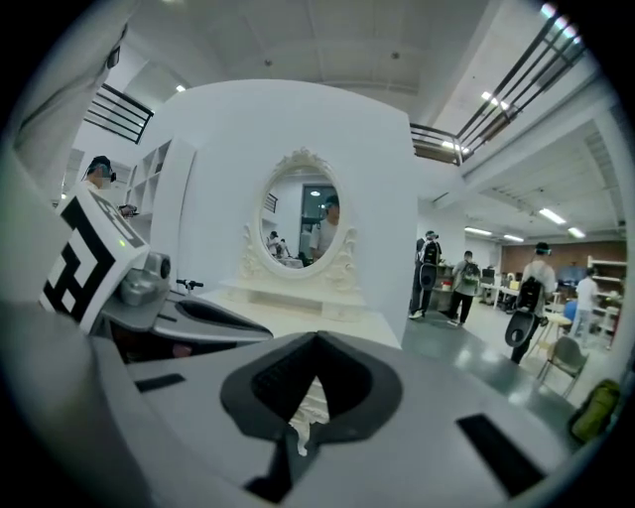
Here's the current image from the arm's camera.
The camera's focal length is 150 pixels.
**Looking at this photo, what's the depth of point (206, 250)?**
34.9 inches

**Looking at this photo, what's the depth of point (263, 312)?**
24.6 inches

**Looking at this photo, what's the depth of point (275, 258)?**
32.0 inches

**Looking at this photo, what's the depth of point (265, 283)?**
30.4 inches

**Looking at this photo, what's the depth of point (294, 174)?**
30.8 inches

